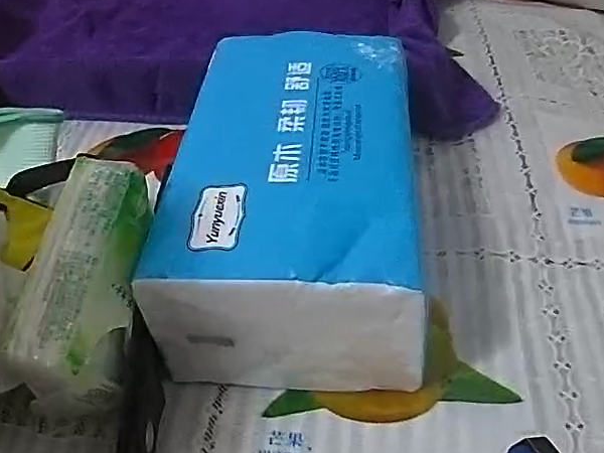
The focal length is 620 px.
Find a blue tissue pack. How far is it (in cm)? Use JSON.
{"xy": [277, 269], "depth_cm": 17.8}
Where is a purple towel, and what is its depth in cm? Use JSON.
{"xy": [93, 32], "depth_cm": 43.2}
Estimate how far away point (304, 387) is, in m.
0.211
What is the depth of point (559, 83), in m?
0.327
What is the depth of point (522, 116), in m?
0.306
